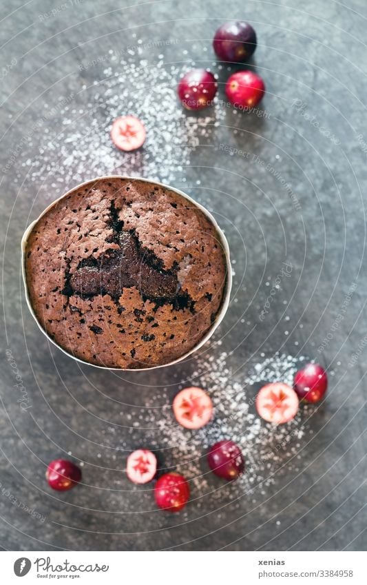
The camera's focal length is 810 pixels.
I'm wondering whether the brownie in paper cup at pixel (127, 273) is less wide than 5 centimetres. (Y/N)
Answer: N
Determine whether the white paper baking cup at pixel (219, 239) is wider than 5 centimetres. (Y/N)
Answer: Y
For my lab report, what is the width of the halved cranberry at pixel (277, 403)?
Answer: ~1.8 centimetres
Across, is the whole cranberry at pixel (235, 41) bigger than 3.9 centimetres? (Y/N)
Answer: N
